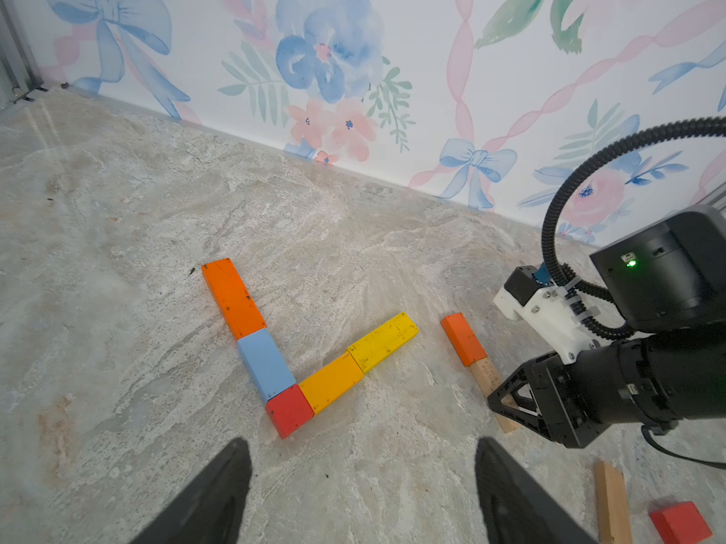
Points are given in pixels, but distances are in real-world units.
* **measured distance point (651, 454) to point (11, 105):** 35.0 in
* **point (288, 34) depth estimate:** 16.5 in
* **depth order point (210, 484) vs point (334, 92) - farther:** Point (334, 92)
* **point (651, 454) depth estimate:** 15.0 in
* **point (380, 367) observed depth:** 12.9 in
